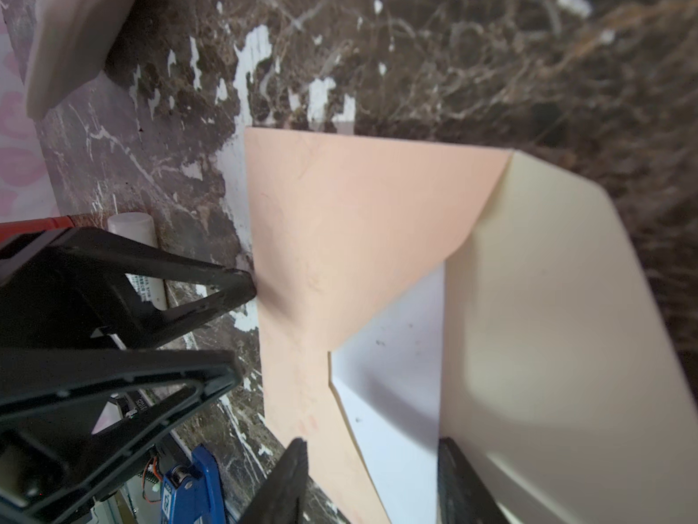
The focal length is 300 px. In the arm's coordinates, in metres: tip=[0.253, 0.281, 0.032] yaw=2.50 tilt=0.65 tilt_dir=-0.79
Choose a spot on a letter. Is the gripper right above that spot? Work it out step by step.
Letter: at (389, 397)
Spot straight below the gripper: (388, 402)
Offset right in the image: about 0.000 m
Offset up in the image: about 0.002 m
Image right, in the arm's axes = (cos(yaw), sin(yaw)) = (cos(2.50), sin(2.50)) = (-0.801, 0.598)
Image up, in the arm's axes = (-sin(yaw), cos(yaw)) = (-0.598, -0.801)
Move = offset right * image right + offset up * image up = 0.000 * (-0.801, 0.598) + 0.002 * (-0.598, -0.801) = (-0.001, -0.002) m
Goal = tip + move = (0.253, 0.281) + (-0.001, -0.002) = (0.252, 0.279) m
Length of the move = sqrt((-0.001)^2 + (-0.002)^2) = 0.002 m
Lined up (within 0.02 m)? 0.002 < 0.02, so yes
